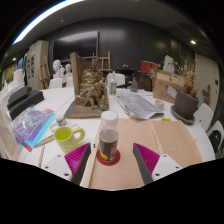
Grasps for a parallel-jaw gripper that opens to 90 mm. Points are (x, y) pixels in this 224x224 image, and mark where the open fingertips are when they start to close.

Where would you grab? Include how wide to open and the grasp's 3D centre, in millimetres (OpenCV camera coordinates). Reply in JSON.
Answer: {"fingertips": [[96, 126], [121, 126]], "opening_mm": 61, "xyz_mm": [-8, 37, 210]}

